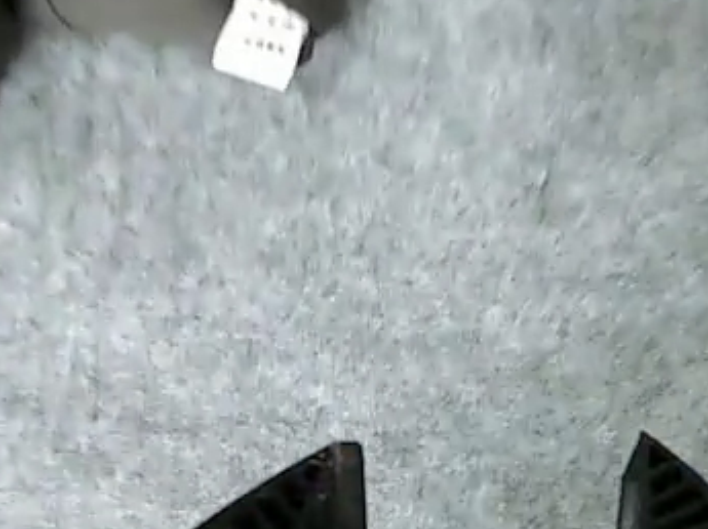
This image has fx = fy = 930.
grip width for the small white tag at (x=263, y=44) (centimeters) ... 1.4
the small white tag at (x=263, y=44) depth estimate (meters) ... 0.151
